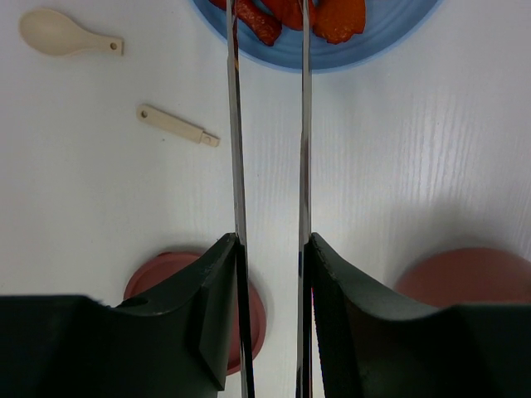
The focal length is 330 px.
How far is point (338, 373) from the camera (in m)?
0.08
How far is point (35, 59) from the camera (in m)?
0.27
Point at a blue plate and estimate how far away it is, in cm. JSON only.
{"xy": [392, 18], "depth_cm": 22.8}
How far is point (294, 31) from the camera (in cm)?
23.7
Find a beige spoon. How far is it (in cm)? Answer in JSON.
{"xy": [48, 31], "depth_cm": 24.9}
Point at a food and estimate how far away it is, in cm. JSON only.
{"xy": [340, 20], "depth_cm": 22.3}
